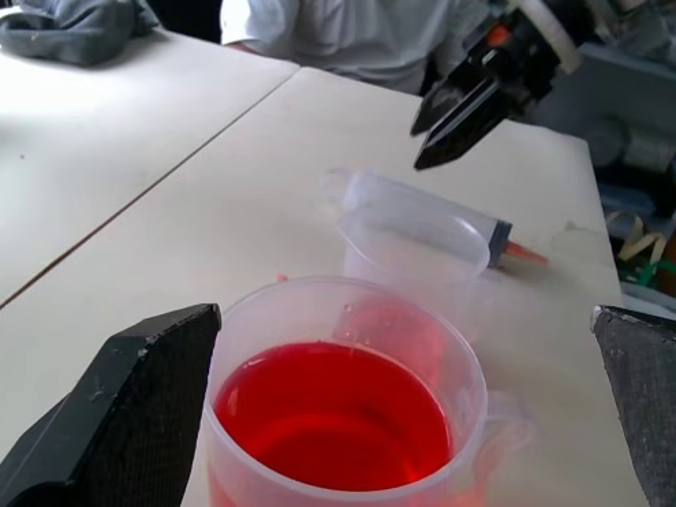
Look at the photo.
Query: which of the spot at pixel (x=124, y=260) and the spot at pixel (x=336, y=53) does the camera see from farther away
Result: The spot at pixel (x=336, y=53)
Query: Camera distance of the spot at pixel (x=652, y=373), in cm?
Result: 7.7 cm
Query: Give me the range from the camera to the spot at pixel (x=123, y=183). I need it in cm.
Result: 43.0 cm
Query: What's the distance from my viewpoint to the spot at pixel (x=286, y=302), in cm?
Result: 20.6 cm
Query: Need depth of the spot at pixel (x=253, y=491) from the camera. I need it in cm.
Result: 14.7 cm
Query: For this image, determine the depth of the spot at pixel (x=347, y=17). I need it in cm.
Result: 96.2 cm
